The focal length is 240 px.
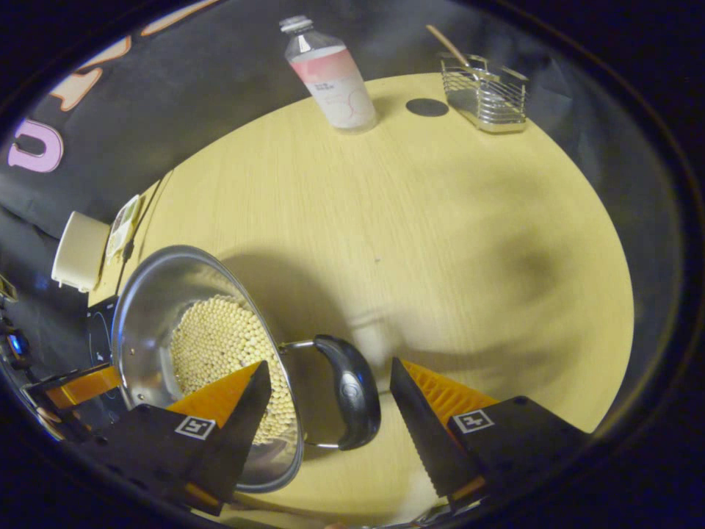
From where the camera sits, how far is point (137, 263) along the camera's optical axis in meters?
0.32

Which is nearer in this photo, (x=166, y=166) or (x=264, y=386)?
(x=264, y=386)

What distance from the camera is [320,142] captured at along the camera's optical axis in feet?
0.86

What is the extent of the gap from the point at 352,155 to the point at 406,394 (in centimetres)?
25.8

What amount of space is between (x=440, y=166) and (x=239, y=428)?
0.903 ft

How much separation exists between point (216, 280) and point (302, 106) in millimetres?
349

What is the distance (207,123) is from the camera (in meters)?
0.30

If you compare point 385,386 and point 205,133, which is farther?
point 205,133

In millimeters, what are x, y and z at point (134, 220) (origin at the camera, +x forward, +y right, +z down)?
(368, -506, -127)

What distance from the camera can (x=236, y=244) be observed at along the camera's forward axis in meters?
0.25

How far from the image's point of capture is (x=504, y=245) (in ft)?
0.56

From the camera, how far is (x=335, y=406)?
0.16 m

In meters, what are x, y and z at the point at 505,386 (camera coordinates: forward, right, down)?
(0.134, 0.126, 0.107)

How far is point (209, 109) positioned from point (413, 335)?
1.589 ft

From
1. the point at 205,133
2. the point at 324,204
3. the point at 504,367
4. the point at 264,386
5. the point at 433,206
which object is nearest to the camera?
the point at 264,386

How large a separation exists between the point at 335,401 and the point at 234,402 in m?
0.11

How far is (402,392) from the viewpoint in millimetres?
116

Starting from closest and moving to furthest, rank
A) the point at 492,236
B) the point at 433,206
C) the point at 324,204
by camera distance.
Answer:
the point at 492,236, the point at 433,206, the point at 324,204

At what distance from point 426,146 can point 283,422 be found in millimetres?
343

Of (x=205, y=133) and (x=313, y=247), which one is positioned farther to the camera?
(x=205, y=133)

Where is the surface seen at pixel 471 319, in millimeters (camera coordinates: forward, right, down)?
(161, 93, 47)

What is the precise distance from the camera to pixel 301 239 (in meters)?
0.22

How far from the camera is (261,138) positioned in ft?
1.01
